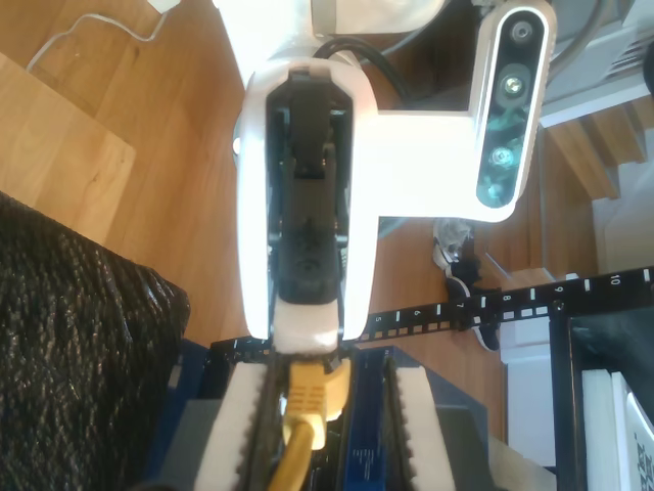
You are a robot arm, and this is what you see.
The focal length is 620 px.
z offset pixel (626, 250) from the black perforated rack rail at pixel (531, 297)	12.3 feet.
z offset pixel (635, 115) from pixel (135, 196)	8.0 feet.
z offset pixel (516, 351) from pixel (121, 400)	10.3 feet.
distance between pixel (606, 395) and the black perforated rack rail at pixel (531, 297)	0.3 feet.
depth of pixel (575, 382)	1.7 feet.
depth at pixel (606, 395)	1.7 feet.
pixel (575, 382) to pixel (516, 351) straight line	11.1 feet.
